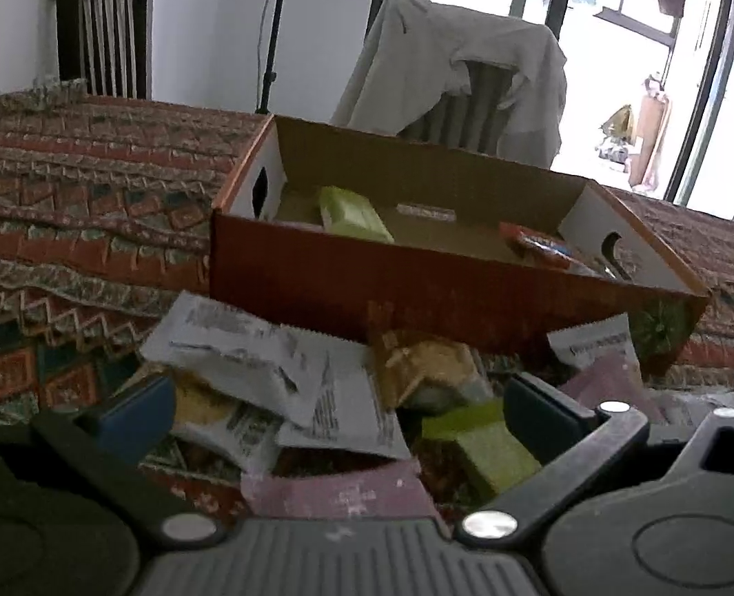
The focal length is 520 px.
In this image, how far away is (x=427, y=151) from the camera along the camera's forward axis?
472mm

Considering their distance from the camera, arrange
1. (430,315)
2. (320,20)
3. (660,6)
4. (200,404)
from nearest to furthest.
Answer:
(200,404), (430,315), (320,20), (660,6)

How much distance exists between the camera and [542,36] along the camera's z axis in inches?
43.73

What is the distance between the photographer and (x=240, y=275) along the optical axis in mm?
278

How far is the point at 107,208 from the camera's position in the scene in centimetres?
38.2

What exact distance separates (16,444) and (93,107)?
689 millimetres

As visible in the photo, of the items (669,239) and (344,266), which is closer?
(344,266)

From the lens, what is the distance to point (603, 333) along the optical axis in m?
0.291

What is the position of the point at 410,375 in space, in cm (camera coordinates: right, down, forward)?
(2.2, 3.9, 25.4)

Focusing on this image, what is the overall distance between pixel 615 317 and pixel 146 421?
279 millimetres

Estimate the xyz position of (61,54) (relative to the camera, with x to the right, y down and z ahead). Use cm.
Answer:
(-53.1, -41.4, 70.9)

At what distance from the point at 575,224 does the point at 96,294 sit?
0.439 metres

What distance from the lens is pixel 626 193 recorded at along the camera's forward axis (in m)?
0.760

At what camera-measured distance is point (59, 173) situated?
418mm

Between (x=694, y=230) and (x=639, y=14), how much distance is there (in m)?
3.586

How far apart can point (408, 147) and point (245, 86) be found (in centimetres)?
154.1

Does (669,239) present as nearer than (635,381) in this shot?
No

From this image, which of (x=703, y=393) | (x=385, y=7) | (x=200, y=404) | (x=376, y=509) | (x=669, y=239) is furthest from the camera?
(x=385, y=7)

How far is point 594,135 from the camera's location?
144.53 inches

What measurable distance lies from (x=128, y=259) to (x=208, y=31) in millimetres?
1628

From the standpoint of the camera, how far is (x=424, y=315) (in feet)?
0.960

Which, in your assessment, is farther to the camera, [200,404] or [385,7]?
[385,7]

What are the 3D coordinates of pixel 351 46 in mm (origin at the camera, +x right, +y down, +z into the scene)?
(-54, -962, 1814)
